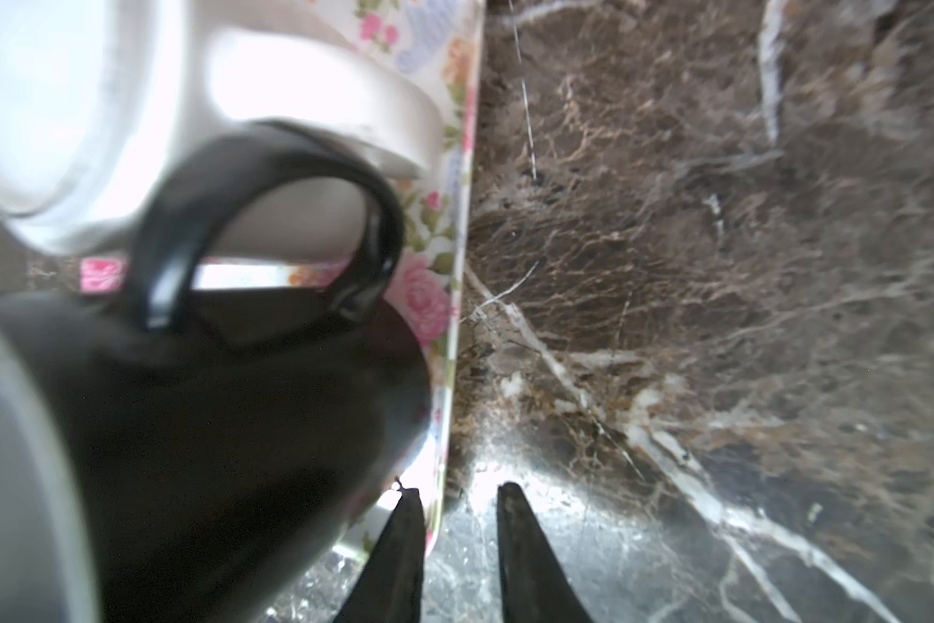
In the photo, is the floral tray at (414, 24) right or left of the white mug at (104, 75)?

Right

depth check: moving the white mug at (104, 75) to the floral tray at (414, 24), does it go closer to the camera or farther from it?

Farther

